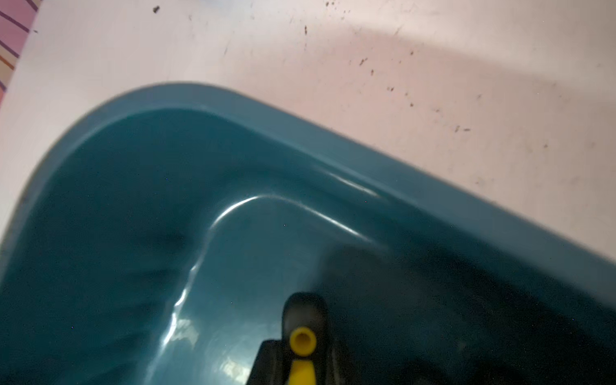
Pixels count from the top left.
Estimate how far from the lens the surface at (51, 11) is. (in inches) 11.0in
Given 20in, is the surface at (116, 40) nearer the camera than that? yes
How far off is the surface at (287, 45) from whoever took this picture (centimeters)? 15.2cm
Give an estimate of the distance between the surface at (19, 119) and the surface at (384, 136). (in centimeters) 34.5cm
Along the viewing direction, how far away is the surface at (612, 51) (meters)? 0.095m
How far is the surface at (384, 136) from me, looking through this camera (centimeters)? 12.2cm
